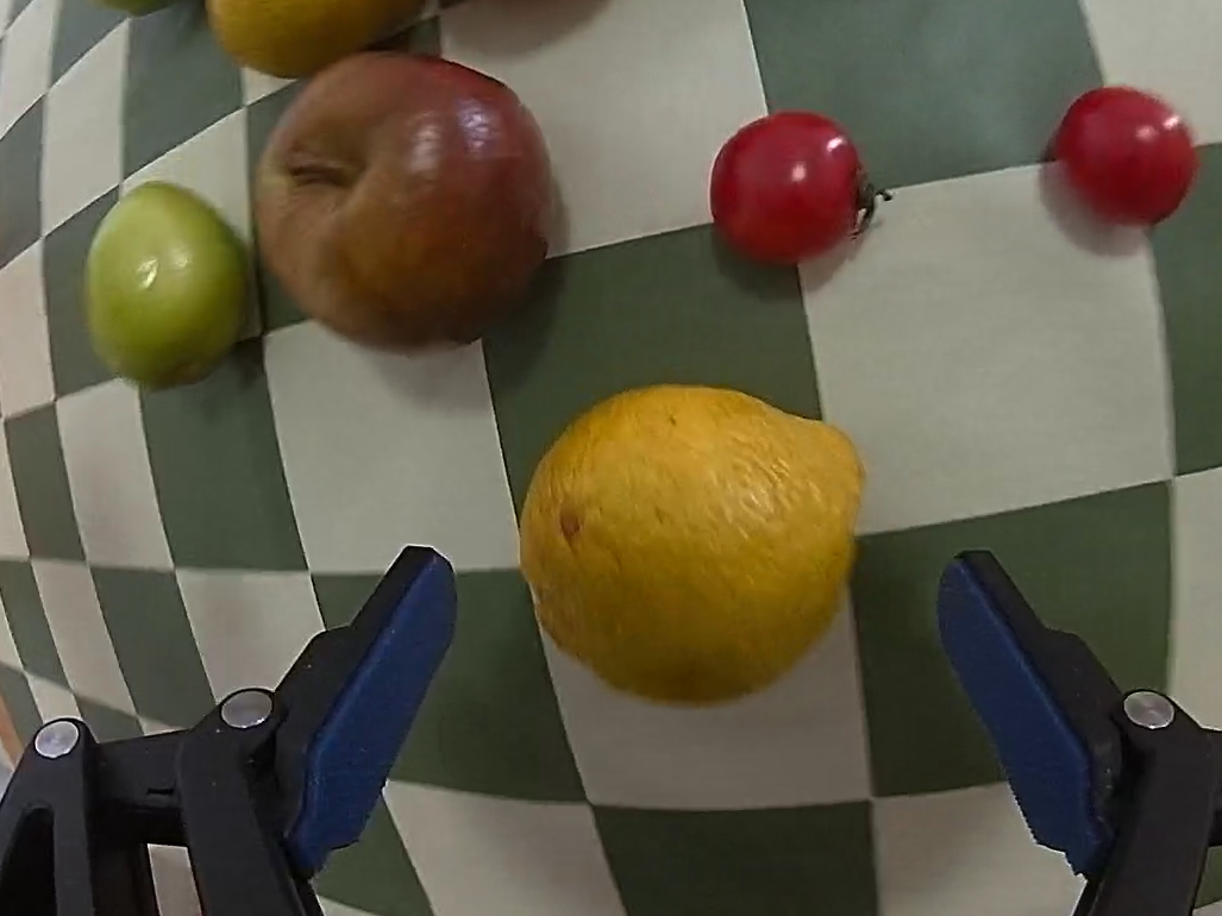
Ignore everything else; how wide is the yellow lemon at (689, 522)? I need it in centimetres. Answer in JSON.
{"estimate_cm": 5.9}
Camera distance of the dark red fruit at (1126, 146)? I need it in centimetres. Answer in JSON.
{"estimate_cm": 12.1}
At what distance from the camera does the yellow lemon at (689, 522) appear? I need it in centimetres. Answer in JSON.
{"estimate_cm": 11.6}
Work out how far the dark red fruit at (1126, 146) is from the yellow lemon at (689, 522). I need it in centimetres. Answer in JSON.
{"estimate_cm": 10.9}
